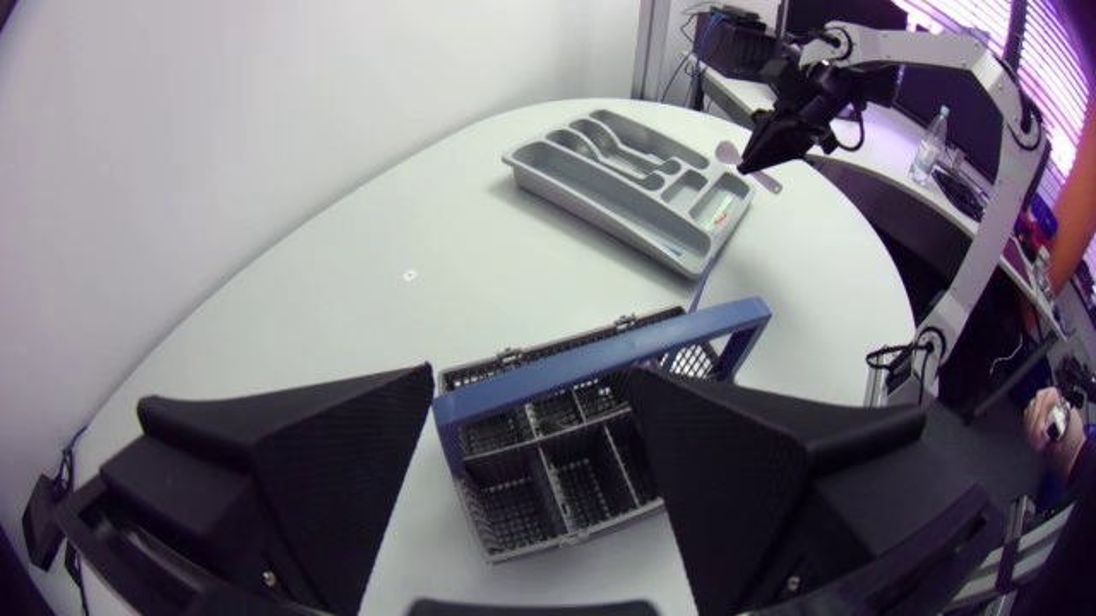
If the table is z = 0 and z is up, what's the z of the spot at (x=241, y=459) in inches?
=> 13.3 inches
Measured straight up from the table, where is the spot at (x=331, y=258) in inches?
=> 0.0 inches
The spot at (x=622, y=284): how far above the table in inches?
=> 0.0 inches
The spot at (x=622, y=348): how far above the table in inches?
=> 8.5 inches
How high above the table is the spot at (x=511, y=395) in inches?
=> 8.4 inches
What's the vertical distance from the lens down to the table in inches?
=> 15.1 inches
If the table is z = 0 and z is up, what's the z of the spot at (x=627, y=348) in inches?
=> 8.5 inches
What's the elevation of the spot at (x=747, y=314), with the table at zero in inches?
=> 8.3 inches
